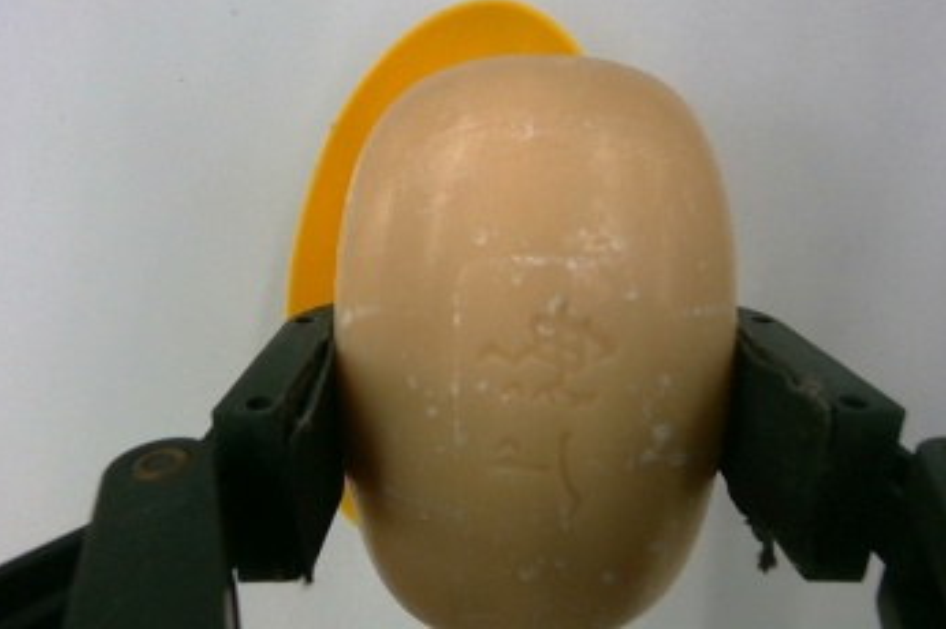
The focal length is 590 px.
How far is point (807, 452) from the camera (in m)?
0.070
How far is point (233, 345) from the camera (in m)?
0.205
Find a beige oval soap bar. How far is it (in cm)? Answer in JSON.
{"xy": [537, 324], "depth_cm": 7.1}
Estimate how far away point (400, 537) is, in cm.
8.2
